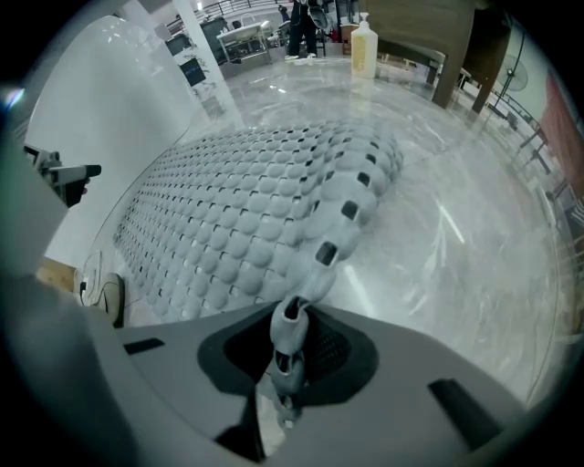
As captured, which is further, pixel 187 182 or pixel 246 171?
pixel 187 182

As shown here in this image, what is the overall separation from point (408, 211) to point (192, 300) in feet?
0.843

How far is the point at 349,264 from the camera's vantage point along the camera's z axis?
112mm

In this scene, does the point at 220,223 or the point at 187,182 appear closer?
the point at 220,223

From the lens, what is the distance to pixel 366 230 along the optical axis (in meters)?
0.121

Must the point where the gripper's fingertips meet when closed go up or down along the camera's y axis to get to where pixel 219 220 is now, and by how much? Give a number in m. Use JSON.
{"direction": "up", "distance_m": 0.071}

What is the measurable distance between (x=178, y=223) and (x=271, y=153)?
17.7 cm

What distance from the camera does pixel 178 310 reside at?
0.125 metres

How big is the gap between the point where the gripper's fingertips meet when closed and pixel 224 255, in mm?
81

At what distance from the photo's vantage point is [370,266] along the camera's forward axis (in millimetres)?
109

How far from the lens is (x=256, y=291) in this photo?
11.8 cm

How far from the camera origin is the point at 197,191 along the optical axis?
7.45 inches

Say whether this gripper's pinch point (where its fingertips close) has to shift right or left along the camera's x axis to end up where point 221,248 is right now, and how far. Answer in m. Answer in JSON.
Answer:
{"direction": "left", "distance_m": 0.074}

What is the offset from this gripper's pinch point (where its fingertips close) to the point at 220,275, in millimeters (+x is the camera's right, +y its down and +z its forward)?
(-70, -10, 23)

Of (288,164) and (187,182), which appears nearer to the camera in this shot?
(288,164)

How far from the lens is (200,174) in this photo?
0.206m

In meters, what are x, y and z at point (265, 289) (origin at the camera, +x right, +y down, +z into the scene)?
(-0.025, 0.049, 0.116)

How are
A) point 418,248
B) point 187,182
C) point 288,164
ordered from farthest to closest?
point 187,182, point 288,164, point 418,248

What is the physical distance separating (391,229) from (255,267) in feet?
0.447

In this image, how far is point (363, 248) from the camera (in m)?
0.115

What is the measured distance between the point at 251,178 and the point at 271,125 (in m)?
0.150

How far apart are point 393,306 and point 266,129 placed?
32.0 centimetres

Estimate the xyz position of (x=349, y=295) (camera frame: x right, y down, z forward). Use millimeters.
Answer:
(46, 50, 105)

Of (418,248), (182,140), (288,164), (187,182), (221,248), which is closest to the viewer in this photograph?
(418,248)

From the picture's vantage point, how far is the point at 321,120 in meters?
0.192

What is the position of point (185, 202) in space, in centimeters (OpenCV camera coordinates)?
(-17.7, -5.2, 18.6)

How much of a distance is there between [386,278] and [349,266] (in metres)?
0.036
